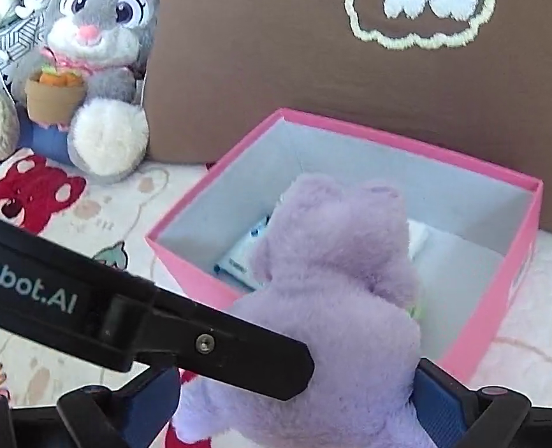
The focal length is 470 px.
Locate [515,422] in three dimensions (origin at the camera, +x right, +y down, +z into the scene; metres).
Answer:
(0.045, 0.037, 0.076)

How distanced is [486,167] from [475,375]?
17.2 centimetres

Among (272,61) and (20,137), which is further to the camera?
(20,137)

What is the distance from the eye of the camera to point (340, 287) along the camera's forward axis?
133 millimetres

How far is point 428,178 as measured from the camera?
1.376 ft

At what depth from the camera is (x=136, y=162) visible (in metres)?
0.675

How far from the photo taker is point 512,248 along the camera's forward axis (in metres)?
0.301

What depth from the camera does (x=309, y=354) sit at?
122 mm

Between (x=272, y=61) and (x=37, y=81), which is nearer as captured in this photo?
(x=272, y=61)

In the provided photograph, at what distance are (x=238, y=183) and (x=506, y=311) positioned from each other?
0.290 meters

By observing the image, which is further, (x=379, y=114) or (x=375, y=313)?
(x=379, y=114)

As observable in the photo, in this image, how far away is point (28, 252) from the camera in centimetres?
7.6

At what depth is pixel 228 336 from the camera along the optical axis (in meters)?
0.111

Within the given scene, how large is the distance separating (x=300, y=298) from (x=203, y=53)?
51.1 centimetres

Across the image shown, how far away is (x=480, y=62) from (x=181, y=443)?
0.417m

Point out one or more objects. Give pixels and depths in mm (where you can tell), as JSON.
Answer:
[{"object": "pink box", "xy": [479, 331]}, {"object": "brown pillow", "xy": [396, 30], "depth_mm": 404}, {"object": "purple plush toy", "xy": [333, 323], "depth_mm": 126}, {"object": "grey rabbit plush", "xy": [97, 43], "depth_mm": 634}]

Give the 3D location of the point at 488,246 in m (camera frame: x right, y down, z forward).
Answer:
(0.204, 0.019, 0.426)

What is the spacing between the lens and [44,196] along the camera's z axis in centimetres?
70.6
